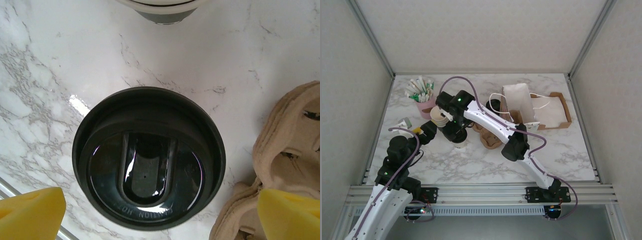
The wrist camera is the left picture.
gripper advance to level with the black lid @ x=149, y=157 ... 1 centimeter
